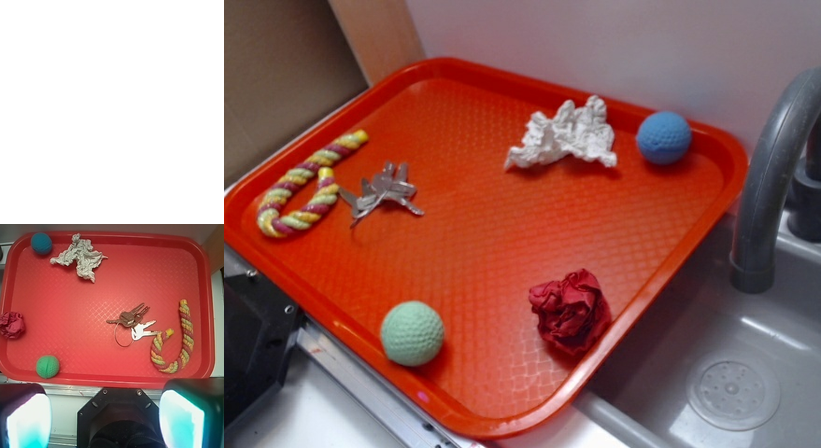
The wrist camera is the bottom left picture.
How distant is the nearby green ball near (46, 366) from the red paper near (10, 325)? Just about 101 mm.
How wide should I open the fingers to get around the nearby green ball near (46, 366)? My estimate is 40 mm.
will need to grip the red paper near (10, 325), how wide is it My estimate is 45 mm.
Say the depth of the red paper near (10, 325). Approximately 272 mm.
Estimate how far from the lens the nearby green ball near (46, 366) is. About 265 mm from the camera.
